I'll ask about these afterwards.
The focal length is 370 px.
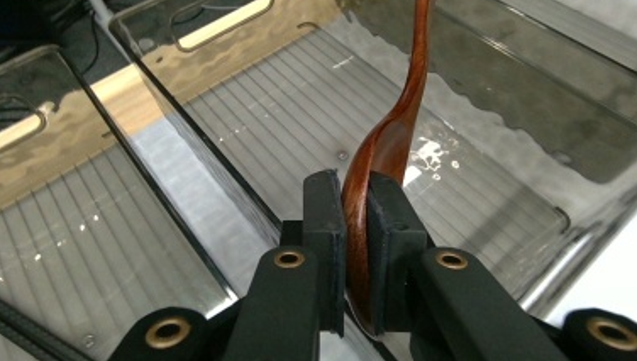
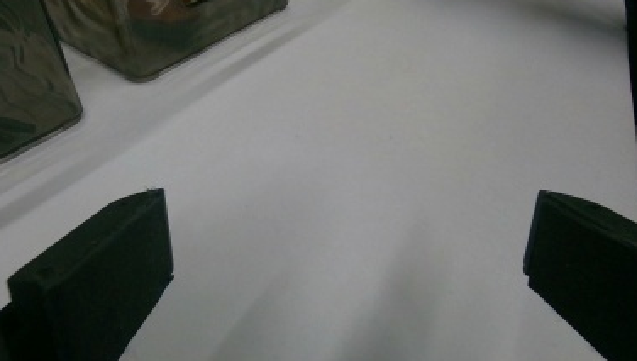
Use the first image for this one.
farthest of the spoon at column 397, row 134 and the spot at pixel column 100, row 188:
The spot at pixel column 100, row 188
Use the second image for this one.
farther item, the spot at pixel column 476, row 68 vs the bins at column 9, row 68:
The spot at pixel column 476, row 68
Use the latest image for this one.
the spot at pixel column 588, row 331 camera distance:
2.8 inches
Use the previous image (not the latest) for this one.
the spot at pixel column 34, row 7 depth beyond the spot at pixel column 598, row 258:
32.2 inches
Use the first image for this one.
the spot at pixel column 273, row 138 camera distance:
10.2 inches
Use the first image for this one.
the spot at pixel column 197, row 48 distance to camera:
10.6 inches
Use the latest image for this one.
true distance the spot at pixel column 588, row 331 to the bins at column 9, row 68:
7.9 inches
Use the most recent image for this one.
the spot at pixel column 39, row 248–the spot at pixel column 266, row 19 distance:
8.3 inches
